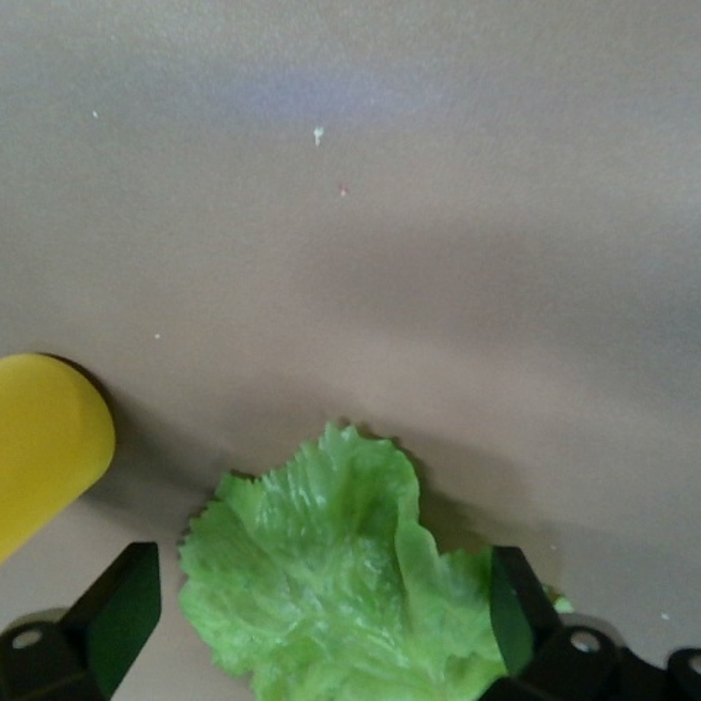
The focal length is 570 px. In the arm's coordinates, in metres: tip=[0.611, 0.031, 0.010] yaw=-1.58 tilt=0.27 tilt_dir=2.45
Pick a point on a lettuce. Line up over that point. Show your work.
Lettuce: at (335, 584)
Spot straight below the gripper: (329, 558)
Gap right in the image ≈ 0.003 m
Gap up in the image ≈ -0.003 m
Image right, in the arm's axes = (cos(yaw), sin(yaw)) = (cos(-1.58), sin(-1.58)) = (-0.009, -1.000)
Image up, in the arm's axes = (-sin(yaw), cos(yaw)) = (1.000, -0.009)
Move = gap right · image right + gap up · image up = 0.003 · (-0.009, -1.000) + (-0.003) · (1.000, -0.009) = (-0.003, -0.003) m
Target = tip + move = (0.611, 0.031) + (-0.003, -0.003) = (0.608, 0.028) m
Distance to move = √((-0.003)² + (-0.003)²) = 0.004 m
Lined up before moving (within 0.02 m)? 0.004 < 0.02, so yes
